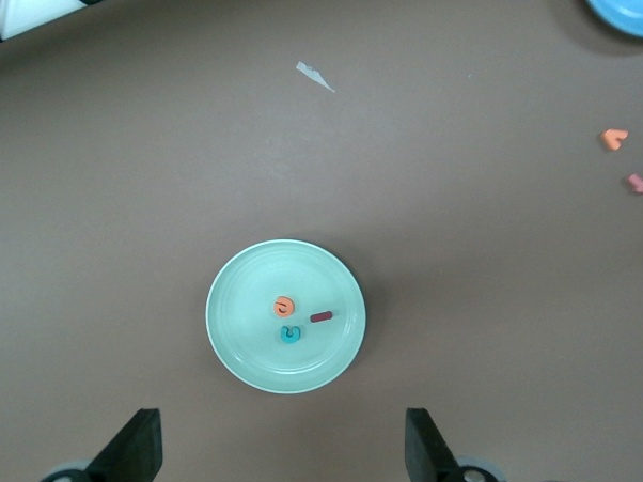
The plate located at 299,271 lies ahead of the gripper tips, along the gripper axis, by 36 cm.
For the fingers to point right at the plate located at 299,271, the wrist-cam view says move up.
